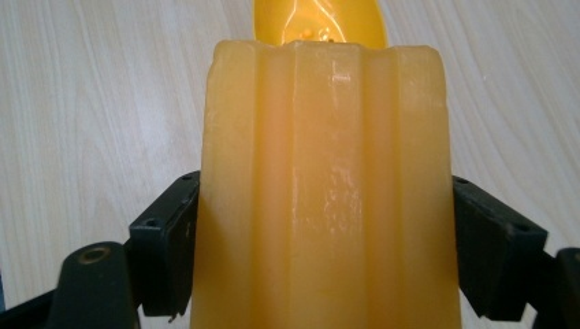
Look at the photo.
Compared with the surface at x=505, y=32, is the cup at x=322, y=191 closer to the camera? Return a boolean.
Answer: true
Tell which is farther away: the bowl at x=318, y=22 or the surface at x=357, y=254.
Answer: The bowl at x=318, y=22 sits farther back.
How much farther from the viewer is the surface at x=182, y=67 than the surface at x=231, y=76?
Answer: My estimate is 145 millimeters.
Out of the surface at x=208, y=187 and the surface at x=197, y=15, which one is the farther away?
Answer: The surface at x=197, y=15, I'd say.
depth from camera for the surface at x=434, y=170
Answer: Looks like 79 millimeters.
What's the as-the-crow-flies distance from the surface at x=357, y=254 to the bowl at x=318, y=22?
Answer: Straight line: 168 millimeters.
